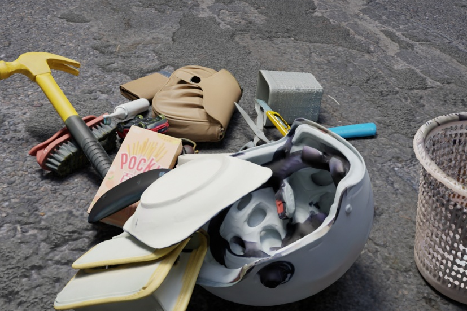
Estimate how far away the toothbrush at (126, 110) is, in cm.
93.1
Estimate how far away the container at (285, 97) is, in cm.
103.5
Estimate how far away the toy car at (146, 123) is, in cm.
90.8
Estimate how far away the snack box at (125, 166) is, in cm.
77.3
